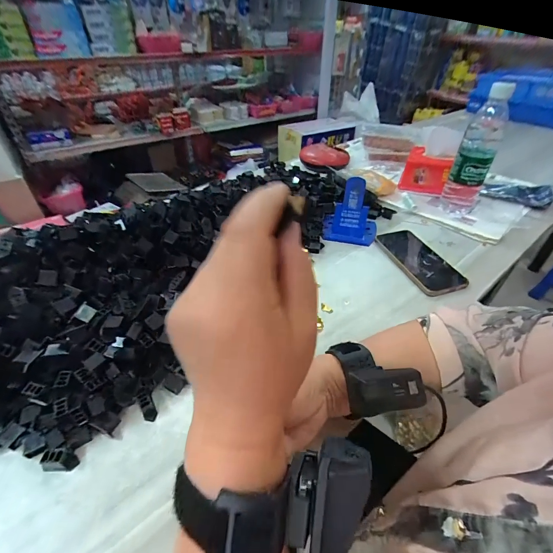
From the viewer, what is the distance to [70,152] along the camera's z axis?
158.5 cm

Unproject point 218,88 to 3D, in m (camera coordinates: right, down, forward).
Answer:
(-0.382, -1.239, 1.998)

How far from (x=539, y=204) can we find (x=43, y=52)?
6.224 ft

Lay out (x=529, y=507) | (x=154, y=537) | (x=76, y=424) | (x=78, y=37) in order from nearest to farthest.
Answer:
(x=529, y=507) → (x=154, y=537) → (x=76, y=424) → (x=78, y=37)

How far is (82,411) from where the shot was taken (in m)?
0.290

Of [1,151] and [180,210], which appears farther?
[1,151]

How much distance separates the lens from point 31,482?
26.4 centimetres

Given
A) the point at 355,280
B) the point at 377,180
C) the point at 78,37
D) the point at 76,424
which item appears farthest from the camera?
the point at 78,37

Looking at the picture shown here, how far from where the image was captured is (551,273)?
4.504 feet

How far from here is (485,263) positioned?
51.1 cm

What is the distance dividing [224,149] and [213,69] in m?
0.939

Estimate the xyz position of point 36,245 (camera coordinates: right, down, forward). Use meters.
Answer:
(-0.291, -0.038, 0.368)

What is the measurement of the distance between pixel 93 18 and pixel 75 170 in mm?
731

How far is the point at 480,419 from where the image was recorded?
25.4 cm

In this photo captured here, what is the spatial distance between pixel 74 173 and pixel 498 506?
6.783 feet

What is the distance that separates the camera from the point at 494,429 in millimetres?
239

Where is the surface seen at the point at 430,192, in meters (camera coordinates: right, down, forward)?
(0.339, -0.184, 0.668)

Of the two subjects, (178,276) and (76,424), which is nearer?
(76,424)

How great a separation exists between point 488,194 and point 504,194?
0.103 feet

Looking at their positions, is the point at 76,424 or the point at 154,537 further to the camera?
the point at 76,424

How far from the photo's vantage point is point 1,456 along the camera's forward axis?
0.278 meters

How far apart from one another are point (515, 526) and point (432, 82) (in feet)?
7.949

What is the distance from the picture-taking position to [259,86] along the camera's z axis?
6.360 ft
